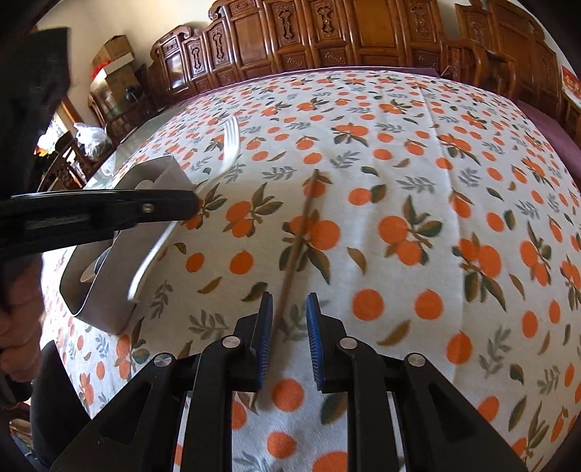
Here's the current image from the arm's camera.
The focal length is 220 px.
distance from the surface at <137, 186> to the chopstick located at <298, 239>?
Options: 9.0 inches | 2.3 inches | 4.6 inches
9.0 inches
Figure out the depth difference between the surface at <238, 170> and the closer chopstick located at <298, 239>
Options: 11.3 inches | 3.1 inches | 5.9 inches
3.1 inches
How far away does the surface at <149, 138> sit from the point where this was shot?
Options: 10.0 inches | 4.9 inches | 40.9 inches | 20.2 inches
20.2 inches
